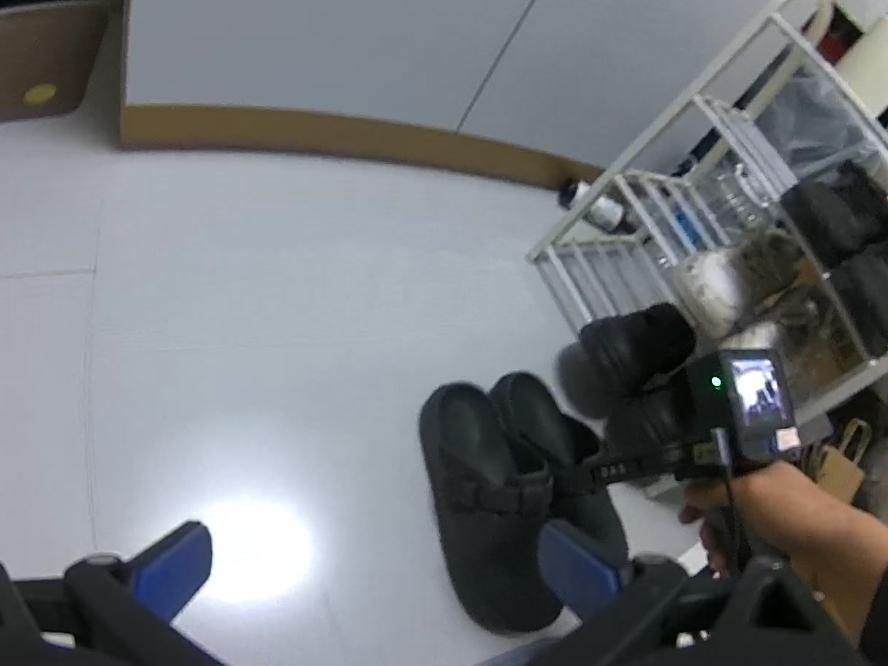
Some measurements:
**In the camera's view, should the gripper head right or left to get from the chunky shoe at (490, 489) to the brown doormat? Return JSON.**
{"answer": "left"}

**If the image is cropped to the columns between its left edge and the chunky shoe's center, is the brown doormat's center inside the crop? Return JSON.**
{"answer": "yes"}

